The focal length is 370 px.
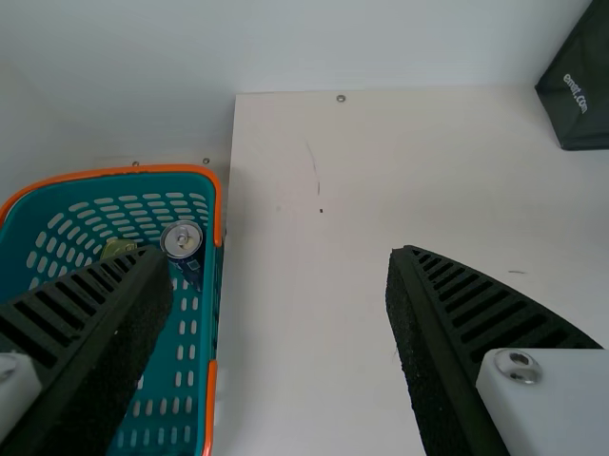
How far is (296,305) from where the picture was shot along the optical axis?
1.463 ft

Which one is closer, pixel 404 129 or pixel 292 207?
pixel 292 207

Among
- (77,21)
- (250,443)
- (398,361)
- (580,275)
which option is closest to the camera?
(250,443)

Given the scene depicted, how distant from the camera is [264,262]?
0.472 meters

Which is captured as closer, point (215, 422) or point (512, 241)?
point (215, 422)

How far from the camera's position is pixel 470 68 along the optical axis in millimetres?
571

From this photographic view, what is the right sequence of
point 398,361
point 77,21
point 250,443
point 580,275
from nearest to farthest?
point 250,443
point 398,361
point 580,275
point 77,21

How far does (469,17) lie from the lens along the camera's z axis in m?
0.498

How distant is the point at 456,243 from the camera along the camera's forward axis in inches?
18.76

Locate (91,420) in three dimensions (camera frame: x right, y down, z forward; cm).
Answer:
(-4.2, 3.9, 7.3)

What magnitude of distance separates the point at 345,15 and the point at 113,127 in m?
0.442

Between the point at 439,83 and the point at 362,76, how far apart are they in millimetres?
128

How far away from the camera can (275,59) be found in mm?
548

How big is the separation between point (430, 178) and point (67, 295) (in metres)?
0.499

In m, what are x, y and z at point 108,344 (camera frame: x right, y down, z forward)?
(-0.042, 0.026, 0.079)

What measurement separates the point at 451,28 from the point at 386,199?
0.256 meters

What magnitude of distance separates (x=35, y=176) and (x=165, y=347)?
1.151 feet

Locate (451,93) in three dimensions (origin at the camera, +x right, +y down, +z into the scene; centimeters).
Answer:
(23.6, -20.7, 59.3)

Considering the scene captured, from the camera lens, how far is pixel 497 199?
0.504m

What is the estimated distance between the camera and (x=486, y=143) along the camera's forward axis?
1.796 ft

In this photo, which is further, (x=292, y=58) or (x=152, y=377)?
(x=292, y=58)

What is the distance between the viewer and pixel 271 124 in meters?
0.572

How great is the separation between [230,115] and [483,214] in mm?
433
